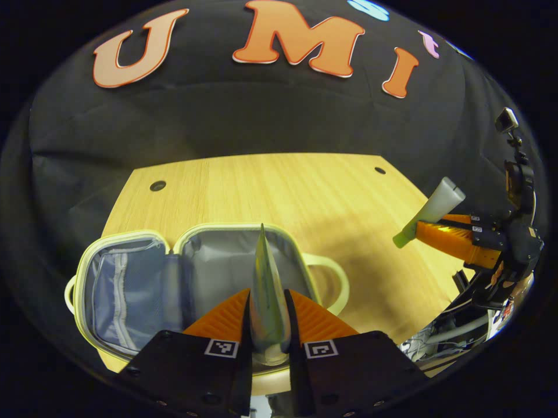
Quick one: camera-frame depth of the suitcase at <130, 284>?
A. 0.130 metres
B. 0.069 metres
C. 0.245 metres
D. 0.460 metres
C
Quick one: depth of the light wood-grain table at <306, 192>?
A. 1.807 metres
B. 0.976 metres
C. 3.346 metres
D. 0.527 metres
D
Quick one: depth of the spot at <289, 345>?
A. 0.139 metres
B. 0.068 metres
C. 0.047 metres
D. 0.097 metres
B
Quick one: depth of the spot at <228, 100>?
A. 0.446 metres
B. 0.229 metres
A
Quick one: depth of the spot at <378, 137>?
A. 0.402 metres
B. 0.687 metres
B
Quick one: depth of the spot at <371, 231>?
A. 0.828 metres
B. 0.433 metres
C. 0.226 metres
B
